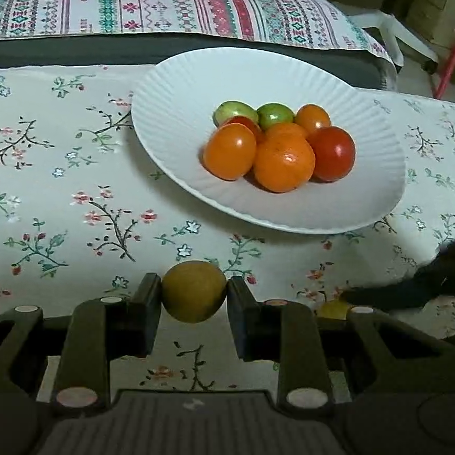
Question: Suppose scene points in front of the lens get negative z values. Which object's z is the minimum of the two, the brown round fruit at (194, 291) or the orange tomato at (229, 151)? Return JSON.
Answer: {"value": "the orange tomato"}

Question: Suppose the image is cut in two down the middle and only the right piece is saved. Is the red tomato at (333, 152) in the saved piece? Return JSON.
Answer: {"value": "yes"}

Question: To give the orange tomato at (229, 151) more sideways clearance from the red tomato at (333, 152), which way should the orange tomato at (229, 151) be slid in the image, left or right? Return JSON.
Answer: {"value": "left"}

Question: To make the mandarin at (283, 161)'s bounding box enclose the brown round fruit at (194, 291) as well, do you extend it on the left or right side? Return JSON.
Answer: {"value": "left"}

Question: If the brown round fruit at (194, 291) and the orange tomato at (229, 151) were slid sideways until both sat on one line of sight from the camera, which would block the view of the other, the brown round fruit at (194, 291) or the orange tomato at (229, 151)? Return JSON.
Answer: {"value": "the brown round fruit"}

